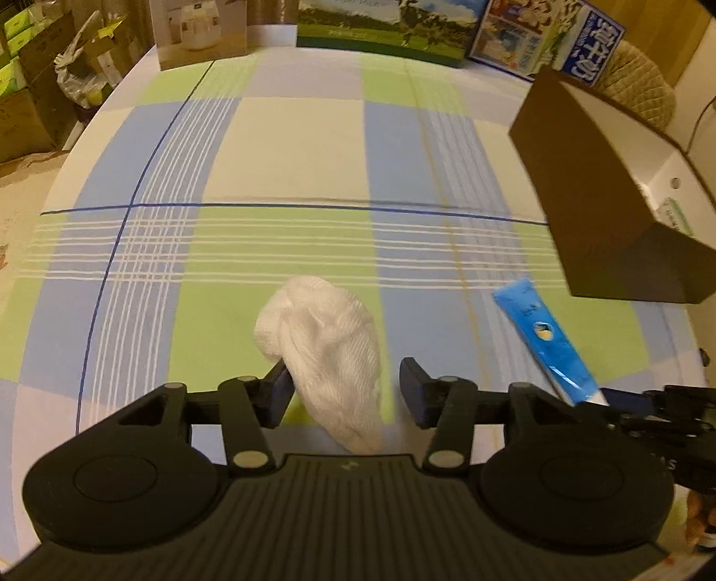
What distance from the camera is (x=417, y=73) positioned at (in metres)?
0.422

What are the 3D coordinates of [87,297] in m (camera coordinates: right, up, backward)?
(-0.208, -0.011, -0.204)

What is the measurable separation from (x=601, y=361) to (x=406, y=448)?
20.3 cm

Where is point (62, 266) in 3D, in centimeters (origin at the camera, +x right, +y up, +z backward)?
(-25.2, 1.5, -21.2)

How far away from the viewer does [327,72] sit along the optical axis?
0.387 meters

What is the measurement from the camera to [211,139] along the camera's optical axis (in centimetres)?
29.8

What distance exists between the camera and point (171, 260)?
23.1 centimetres

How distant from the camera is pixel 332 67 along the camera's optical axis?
1.299 ft

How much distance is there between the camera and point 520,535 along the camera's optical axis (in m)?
0.038

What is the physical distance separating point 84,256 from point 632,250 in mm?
456

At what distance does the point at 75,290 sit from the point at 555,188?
0.459 meters

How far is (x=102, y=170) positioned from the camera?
26.4 centimetres

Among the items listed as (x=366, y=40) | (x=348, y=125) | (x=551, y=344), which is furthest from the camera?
(x=366, y=40)

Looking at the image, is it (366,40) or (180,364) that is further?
(366,40)

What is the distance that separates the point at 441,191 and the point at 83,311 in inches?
13.04

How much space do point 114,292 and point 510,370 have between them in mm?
307

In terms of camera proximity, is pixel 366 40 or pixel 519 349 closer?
pixel 519 349

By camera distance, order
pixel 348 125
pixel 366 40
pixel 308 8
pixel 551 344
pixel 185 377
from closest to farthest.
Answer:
pixel 185 377, pixel 551 344, pixel 348 125, pixel 308 8, pixel 366 40

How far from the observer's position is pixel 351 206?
0.278 meters

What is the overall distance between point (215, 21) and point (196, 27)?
0.027m

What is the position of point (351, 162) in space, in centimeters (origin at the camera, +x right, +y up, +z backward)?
(0.2, 11.6, -30.4)

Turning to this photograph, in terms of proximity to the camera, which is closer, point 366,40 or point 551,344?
point 551,344

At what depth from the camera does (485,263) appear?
27.0 cm
